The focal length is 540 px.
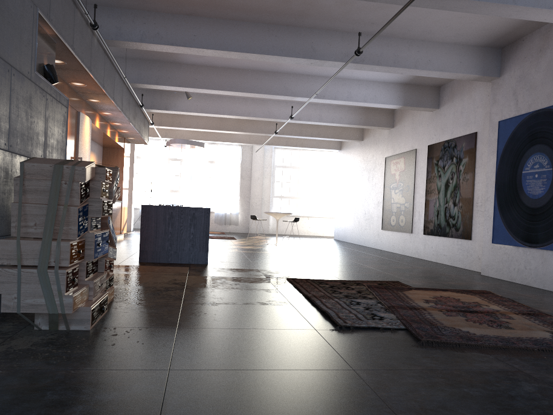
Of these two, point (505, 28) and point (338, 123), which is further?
point (338, 123)

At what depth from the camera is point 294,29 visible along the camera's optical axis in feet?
28.8

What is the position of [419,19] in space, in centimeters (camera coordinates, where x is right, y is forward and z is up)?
(217, 814, 285)

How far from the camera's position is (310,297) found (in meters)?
5.82

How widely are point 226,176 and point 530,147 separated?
1587 cm

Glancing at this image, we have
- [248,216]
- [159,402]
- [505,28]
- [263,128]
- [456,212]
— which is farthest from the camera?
[248,216]

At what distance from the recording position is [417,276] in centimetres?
876

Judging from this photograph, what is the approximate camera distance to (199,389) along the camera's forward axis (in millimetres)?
2765

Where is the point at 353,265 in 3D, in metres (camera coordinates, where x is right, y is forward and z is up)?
(1.46, 10.07, -1.10)

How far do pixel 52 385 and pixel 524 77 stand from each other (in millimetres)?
8310

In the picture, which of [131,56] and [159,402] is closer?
[159,402]

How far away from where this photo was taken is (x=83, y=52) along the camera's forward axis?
6960 millimetres

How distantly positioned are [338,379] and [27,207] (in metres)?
2.56

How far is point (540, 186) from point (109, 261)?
629 cm

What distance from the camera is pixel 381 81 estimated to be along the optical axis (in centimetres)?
1198

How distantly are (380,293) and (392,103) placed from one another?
6.73 meters

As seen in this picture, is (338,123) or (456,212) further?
(338,123)

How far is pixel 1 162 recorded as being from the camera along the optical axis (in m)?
4.31

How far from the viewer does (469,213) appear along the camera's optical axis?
10508 mm

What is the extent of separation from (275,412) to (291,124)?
612 inches

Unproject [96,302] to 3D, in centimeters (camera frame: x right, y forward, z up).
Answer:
(-140, 418, -74)

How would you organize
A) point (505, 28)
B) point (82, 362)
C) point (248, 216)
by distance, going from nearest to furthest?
point (82, 362) < point (505, 28) < point (248, 216)

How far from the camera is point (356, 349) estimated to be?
372cm
